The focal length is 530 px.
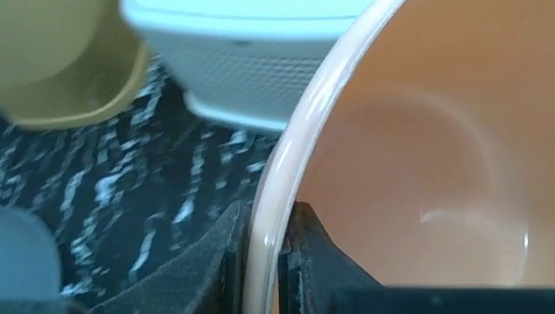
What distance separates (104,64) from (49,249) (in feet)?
0.793

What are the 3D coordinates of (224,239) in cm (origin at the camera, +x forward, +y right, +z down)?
(10.8, -1.1, 1.7)

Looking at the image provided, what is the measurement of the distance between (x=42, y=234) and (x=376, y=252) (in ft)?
1.928

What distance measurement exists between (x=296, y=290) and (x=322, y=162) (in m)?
0.103

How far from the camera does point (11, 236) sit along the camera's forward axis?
63.3 cm

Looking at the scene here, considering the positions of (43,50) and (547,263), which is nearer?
(547,263)

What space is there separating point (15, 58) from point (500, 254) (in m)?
0.586

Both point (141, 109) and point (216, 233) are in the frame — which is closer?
point (216, 233)

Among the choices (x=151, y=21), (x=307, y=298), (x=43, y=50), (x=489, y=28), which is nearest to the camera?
(x=307, y=298)

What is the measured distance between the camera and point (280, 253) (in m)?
0.108

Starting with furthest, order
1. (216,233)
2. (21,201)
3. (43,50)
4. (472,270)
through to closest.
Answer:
1. (21,201)
2. (43,50)
3. (472,270)
4. (216,233)

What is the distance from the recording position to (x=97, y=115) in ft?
2.374

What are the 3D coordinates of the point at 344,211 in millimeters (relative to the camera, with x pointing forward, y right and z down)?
(191, 24, 20)

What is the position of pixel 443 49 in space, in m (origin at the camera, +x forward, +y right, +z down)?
(0.182, 0.058, -0.037)

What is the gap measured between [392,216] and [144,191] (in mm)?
510

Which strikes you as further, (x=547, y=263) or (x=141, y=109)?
(x=141, y=109)

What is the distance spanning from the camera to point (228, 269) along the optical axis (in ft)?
0.320

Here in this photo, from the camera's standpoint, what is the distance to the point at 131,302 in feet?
0.253

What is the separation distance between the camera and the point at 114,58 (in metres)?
0.692

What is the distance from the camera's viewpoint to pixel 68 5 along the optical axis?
620mm

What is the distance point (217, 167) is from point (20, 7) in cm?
27.6

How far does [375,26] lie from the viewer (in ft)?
0.398

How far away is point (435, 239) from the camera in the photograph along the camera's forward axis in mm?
210
